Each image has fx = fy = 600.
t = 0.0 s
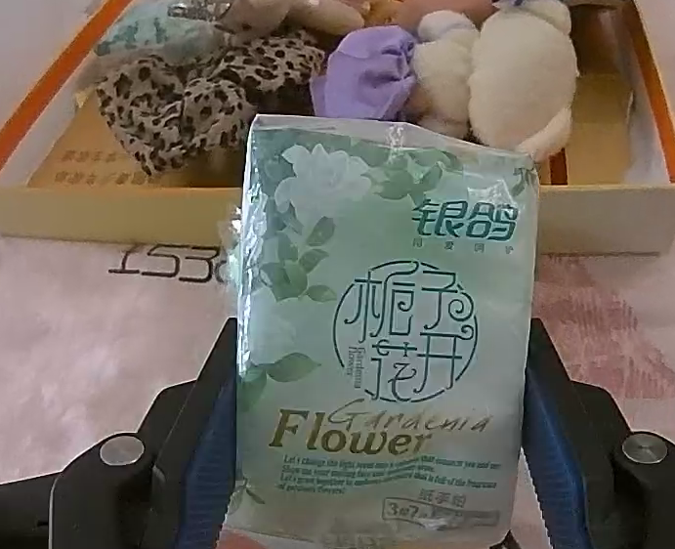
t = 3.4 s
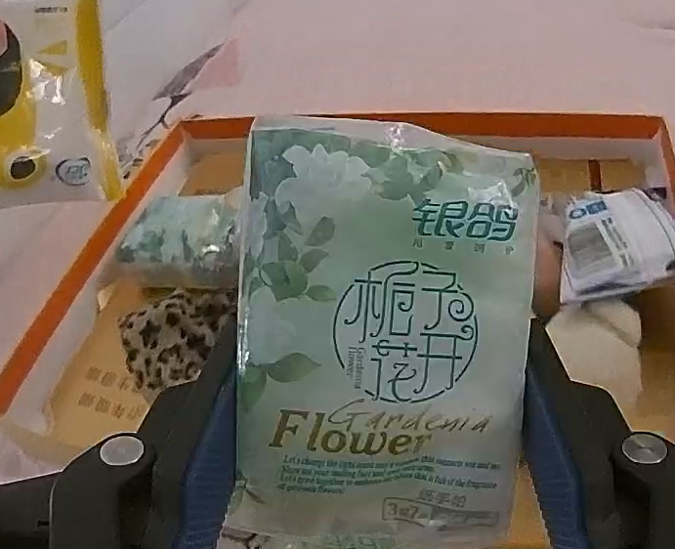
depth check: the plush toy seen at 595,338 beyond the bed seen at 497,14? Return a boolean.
False
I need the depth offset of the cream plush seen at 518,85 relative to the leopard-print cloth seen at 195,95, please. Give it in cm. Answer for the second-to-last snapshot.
Approx. -4.1 cm.
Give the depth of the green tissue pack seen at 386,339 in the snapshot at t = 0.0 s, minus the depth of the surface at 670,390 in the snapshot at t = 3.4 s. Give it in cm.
-11.2 cm.
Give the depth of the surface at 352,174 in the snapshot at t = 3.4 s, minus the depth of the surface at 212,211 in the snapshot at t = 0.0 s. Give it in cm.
-10.9 cm.
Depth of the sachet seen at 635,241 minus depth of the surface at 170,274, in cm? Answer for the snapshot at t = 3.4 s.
Approx. -9.4 cm.
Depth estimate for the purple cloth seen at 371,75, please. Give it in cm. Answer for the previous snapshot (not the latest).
Approx. 20.9 cm.
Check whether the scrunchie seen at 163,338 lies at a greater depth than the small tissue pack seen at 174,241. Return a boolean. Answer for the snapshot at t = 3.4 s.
False
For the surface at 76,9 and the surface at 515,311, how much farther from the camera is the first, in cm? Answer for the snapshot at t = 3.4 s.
Approx. 7.2 cm.
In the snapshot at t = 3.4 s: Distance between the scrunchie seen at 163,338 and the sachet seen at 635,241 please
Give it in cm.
Approx. 19.4 cm.
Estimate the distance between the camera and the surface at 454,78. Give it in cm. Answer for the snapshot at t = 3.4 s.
Approx. 41.6 cm.
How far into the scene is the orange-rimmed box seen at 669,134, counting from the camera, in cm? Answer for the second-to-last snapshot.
Approx. 17.7 cm.
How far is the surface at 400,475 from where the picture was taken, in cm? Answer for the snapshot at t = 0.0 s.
Approx. 10.2 cm.
